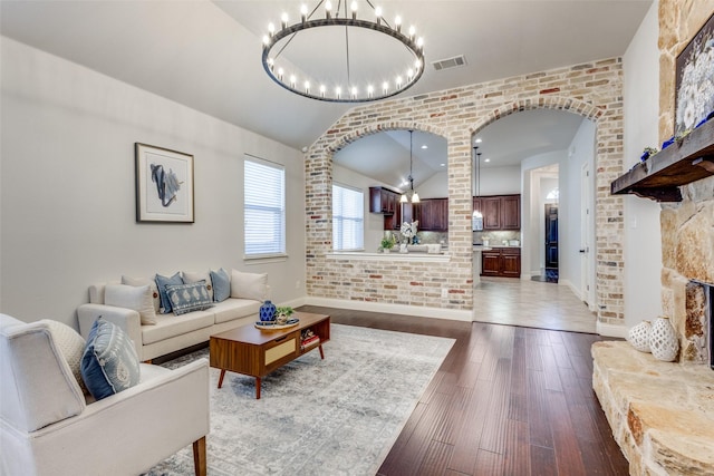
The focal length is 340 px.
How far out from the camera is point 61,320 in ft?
10.1

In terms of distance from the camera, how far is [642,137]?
11.0ft

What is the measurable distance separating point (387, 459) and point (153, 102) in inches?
165

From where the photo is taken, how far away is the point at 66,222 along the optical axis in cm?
313

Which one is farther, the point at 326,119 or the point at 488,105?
the point at 326,119

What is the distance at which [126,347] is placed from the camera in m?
1.66

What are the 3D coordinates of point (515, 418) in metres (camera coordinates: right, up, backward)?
(1.09, -1.24, -2.34)

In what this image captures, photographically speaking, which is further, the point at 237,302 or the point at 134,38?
the point at 237,302

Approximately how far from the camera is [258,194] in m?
5.34

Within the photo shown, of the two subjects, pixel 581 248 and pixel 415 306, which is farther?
pixel 581 248

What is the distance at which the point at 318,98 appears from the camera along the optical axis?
10.5 feet

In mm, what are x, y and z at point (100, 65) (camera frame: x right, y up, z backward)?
(-2470, 1668, -3301)

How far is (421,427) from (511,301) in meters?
4.77

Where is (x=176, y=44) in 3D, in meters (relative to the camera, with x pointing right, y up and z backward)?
(-1.82, 1.96, -3.45)

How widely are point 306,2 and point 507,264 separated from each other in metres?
8.56

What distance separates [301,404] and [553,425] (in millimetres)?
1736

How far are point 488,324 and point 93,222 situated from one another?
4818 millimetres

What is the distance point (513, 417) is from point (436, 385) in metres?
0.66

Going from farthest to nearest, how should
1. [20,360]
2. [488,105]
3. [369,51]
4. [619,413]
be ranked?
1. [488,105]
2. [369,51]
3. [619,413]
4. [20,360]

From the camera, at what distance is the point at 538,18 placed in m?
3.42

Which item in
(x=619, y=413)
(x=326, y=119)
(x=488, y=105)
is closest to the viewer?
(x=619, y=413)

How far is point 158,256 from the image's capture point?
3908mm

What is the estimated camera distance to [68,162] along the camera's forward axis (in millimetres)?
3164
